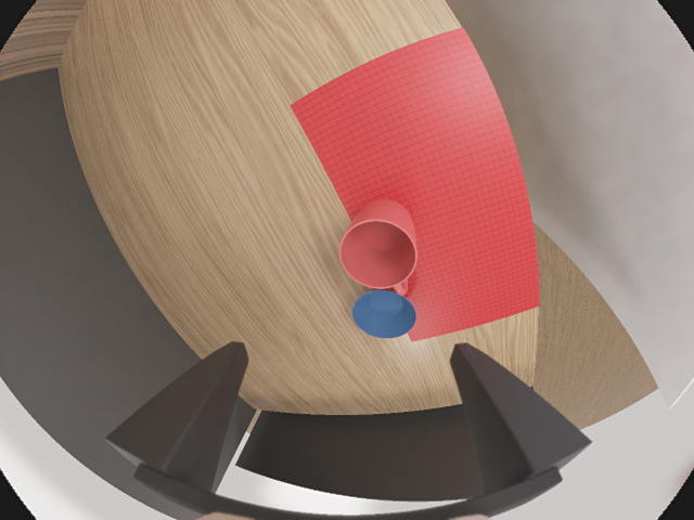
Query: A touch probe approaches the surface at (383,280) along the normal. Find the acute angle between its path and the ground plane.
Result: 0°
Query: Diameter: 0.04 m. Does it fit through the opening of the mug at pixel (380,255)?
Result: yes
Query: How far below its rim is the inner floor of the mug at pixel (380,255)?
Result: 0.08 m
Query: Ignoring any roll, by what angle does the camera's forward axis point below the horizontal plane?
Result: 57°
